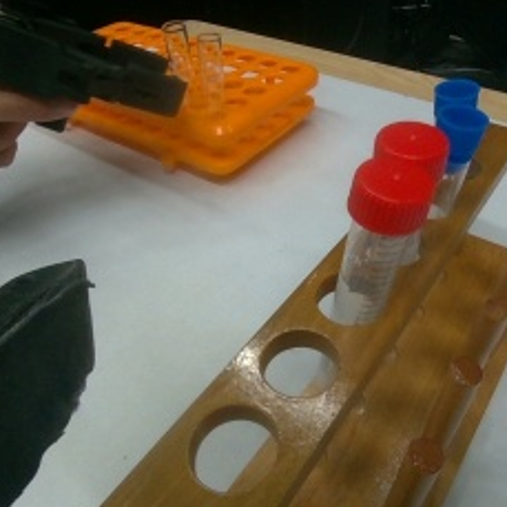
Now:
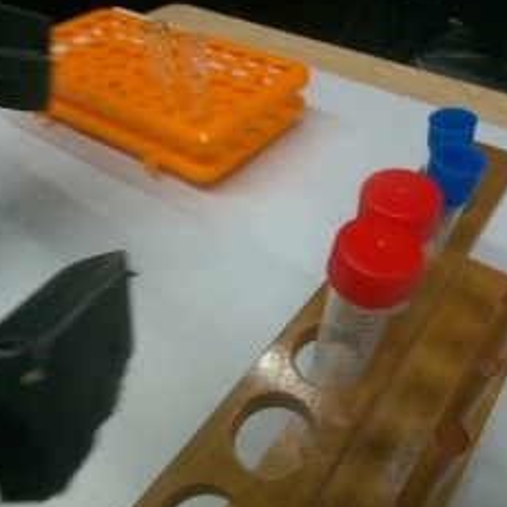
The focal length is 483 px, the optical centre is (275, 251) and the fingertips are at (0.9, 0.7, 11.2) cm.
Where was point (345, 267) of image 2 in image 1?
[364, 197]
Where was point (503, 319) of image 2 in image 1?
out of view
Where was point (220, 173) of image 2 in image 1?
[235, 167]
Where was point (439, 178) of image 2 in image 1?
[446, 130]
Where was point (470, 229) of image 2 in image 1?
[476, 193]
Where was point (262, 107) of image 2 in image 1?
[273, 105]
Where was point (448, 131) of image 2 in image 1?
[452, 98]
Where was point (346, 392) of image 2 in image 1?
[364, 330]
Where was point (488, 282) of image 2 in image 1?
[495, 257]
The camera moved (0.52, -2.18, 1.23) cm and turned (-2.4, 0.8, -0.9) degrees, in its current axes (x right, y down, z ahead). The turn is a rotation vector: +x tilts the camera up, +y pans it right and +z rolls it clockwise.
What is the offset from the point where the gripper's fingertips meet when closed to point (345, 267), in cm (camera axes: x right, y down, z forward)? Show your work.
In image 1: (364, 197)
Lens distortion: small
Corrected for the turn = (364, 197) rotated by (2.4, -0.8, 0.9) degrees = (359, 178)
Shift in y = 178 − 267 = -89 px
Pixels from centre = 178 − 251 = -73 px
Depth = (focal length × move down − pixels from centre × move ahead) / shift = (483 × (-2.18) − (-73) × 1.23) / (-89) = (-1052.94 − (-89.79)) / (-89) = -963.15 / (-89) = 10.8 cm
Right of the camera = (x − centre x) × depth / focal length = (345 − 275) × 10.8 / 483 = 1.6 cm
Down from the camera = (y − centre y) × depth / focal length = (267 − 251) × 10.8 / 483 = 0.4 cm
From the fingertips = (right, down, depth) − fingertips = (1.6, 0.4, 10.8) − (0.9, 0.7, 11.2) = (0.7, -0.3, -0.4) cm
Is that point where the fingertips would close? yes
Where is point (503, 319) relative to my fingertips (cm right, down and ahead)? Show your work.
In image 1: out of view, so can't triangulate
Depth by eye ≈ 17.5 cm
Right of the camera = (x − centre x) × depth / focal length = (503 − 275) × 17.5 / 483 = 8.3 cm
Down from the camera = (y − centre y) × depth / focal length = (319 − 251) × 17.5 / 483 = 2.5 cm
From the fingertips = (right, down, depth) − fingertips = (8.3, 2.5, 17.5) − (0.9, 0.7, 11.2) = (7.4, 1.8, 6.3) cm
Is that point where the fingertips would close? no
